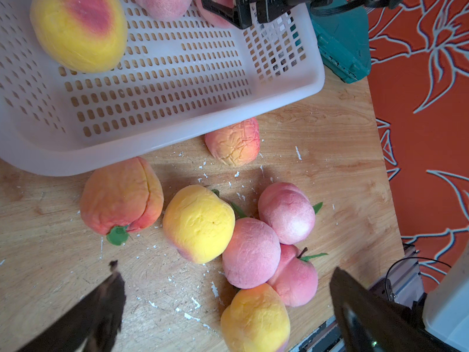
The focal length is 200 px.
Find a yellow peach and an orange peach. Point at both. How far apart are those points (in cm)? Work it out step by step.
Yellow peach: at (255, 320), depth ~ 21.1 cm
Orange peach: at (234, 142), depth ~ 24.0 cm
Gap in the image plane ~ 18.4 cm
Depth gap = 24.0 - 21.1 = 2.9 cm
Straight-line distance = sqrt(gap in the image plane**2 + depth gap**2) = sqrt(18.4**2 + 2.9**2) = 18.6 cm
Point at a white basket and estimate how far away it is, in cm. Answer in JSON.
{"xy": [197, 77], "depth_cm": 28.9}
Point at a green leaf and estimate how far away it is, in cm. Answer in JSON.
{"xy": [116, 237], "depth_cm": 18.6}
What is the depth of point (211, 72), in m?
0.303
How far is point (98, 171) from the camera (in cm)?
17.3
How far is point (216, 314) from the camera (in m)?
0.260
